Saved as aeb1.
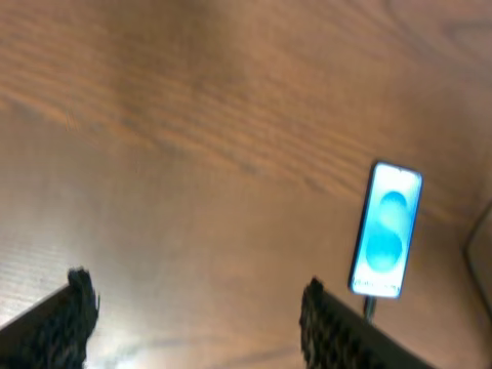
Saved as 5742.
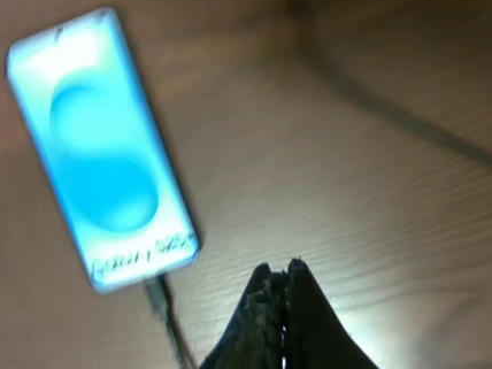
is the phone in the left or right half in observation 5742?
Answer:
left
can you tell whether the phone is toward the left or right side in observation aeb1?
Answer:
right
